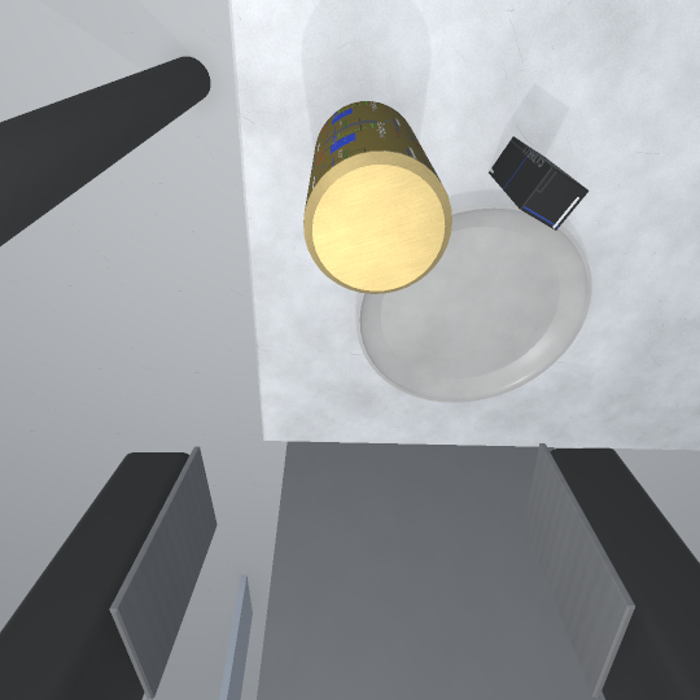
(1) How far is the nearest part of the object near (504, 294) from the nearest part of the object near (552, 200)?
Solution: 6 mm.
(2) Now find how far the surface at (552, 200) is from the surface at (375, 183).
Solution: 117 mm.
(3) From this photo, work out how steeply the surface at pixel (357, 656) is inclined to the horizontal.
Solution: 90°.
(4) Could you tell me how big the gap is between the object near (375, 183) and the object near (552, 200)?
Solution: 49 mm.
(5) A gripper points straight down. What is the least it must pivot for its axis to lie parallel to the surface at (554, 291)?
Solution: 89°.
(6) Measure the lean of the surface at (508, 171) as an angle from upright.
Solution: 0°.
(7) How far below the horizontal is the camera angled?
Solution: 52°.
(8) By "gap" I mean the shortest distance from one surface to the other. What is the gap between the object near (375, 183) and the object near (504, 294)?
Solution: 21 mm.
